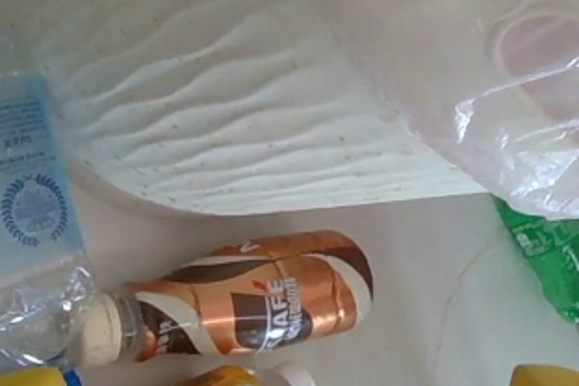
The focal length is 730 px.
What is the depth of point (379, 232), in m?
0.515
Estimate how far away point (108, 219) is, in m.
0.370
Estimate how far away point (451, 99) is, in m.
0.182
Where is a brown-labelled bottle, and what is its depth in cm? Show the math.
Pixel: (260, 295)
Opposite edges: (206, 257), (230, 354)
Size in the image = √((230 − 206)² + (354 − 257)²) = 100 px
True size ≈ 4.9 cm
Depth = focal length × true size / size in the image = 730 × 4.9 / 100 = 35.8 cm
